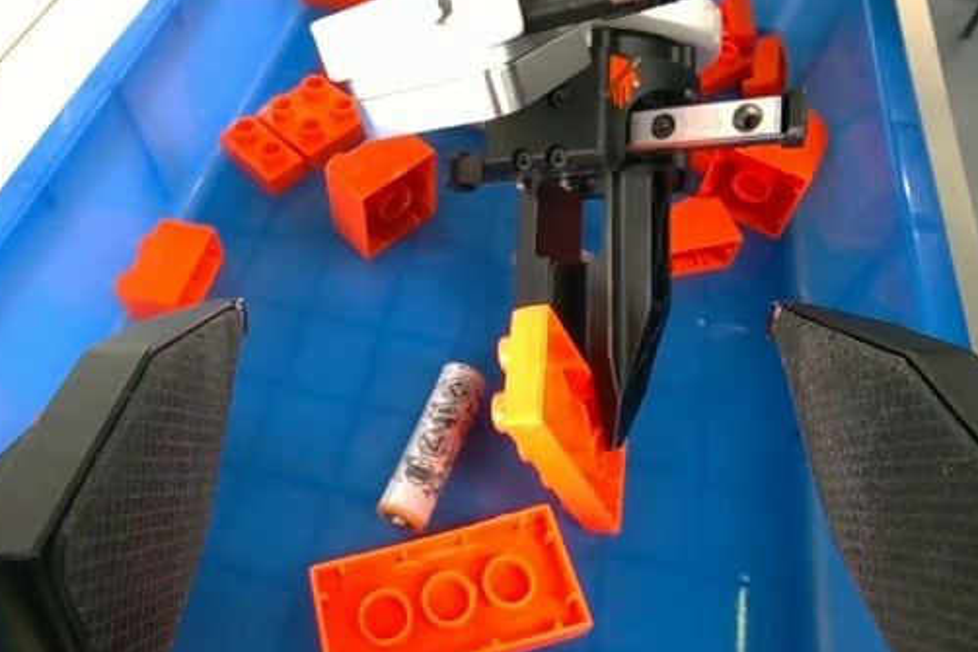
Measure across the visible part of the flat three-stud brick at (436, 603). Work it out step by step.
Physical size: about 5.7 cm
Edge pixels: (321, 639), (571, 563)
Size in the image = sqrt((571 - 321)^2 + (639 - 563)^2) = 261 px
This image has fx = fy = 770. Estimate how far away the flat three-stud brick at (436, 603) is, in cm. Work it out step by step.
Depth = focal length * physical size / size in the image = 770 * 5.7 / 261 = 16.8 cm
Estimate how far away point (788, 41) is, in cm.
30.0
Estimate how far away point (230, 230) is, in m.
0.246
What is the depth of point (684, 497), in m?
0.197
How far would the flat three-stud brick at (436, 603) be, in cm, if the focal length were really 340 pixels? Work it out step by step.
Depth = focal length * physical size / size in the image = 340 * 5.7 / 261 = 7.4 cm
